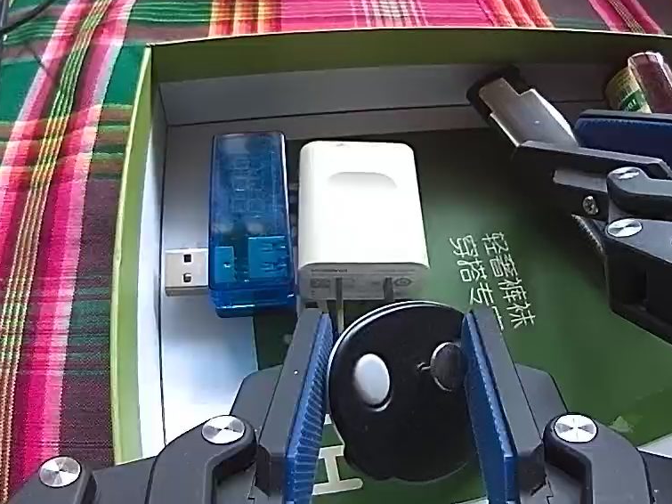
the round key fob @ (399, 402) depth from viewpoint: 108 mm
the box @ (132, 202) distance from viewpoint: 120 mm
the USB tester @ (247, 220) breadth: 21 mm
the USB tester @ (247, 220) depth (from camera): 136 mm
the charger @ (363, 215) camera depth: 137 mm
